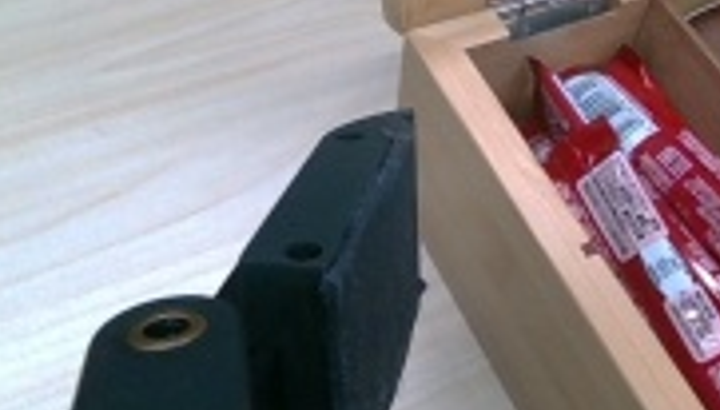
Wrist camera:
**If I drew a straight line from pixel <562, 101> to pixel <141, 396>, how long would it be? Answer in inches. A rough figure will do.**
approx. 7 in

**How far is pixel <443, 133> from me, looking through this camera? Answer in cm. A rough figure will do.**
approx. 24 cm

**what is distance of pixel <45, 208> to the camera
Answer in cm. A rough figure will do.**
approx. 29 cm

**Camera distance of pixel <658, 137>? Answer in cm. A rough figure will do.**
approx. 23 cm

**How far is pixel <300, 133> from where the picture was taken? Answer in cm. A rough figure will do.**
approx. 31 cm

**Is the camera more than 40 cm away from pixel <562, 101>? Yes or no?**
no

